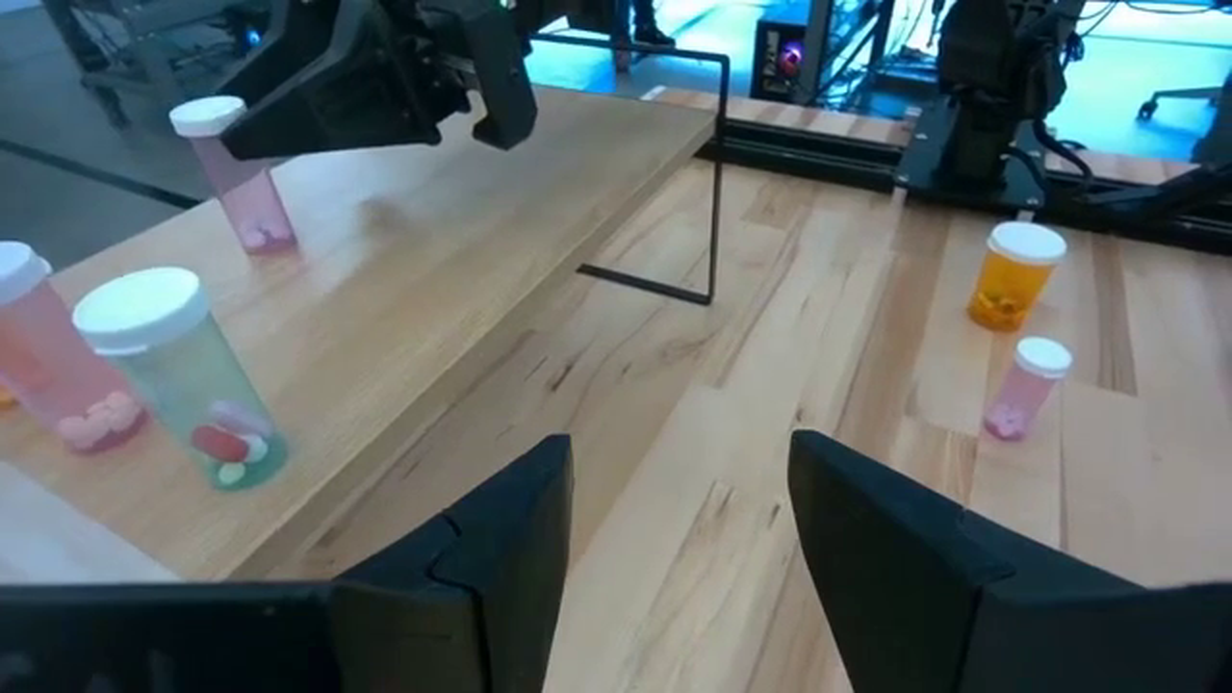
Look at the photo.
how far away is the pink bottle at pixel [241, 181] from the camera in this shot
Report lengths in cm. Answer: 25.8 cm
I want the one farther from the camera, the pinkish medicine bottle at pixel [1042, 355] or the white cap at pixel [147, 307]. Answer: the pinkish medicine bottle
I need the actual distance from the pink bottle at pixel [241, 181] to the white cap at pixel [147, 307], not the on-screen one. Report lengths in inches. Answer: 5.4 in
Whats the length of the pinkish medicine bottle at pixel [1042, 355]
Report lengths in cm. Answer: 6.5 cm
